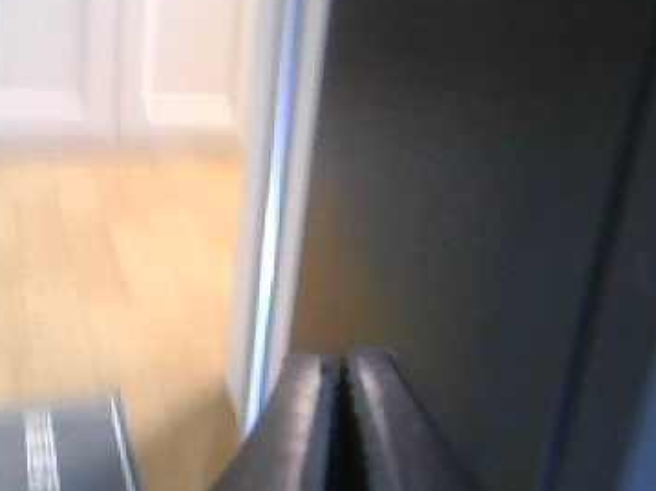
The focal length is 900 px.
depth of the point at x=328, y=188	1150 mm
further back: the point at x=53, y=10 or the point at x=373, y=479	the point at x=53, y=10
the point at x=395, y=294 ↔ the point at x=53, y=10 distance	2261 mm
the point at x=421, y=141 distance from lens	893 mm
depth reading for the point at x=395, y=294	968 mm
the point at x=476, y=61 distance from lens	787 mm
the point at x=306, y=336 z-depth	1263 mm
